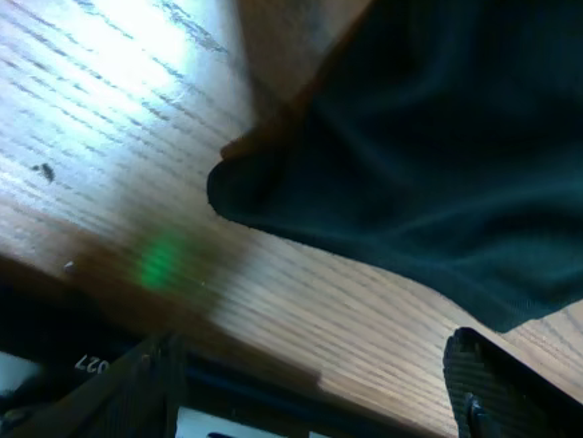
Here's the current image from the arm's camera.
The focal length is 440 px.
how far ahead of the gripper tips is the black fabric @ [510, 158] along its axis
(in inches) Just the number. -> 2.5
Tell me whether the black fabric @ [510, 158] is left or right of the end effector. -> right
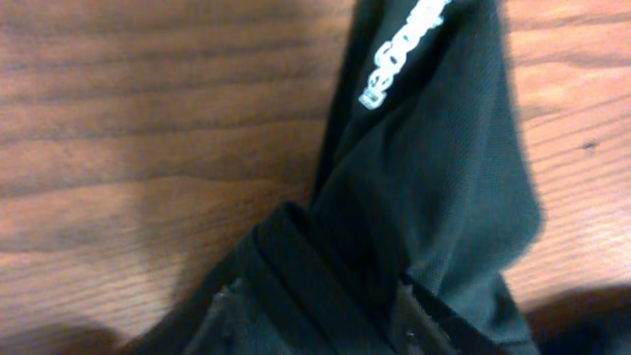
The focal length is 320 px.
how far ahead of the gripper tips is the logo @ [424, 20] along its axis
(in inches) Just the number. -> 1.9
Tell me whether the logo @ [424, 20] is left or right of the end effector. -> right
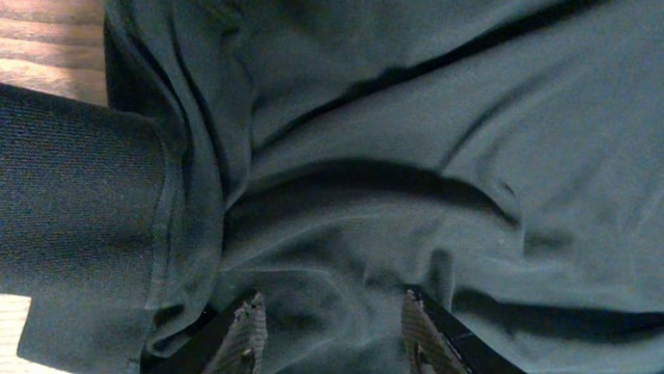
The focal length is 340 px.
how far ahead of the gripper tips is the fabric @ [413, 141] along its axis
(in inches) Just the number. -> 4.9
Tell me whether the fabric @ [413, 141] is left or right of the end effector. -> right
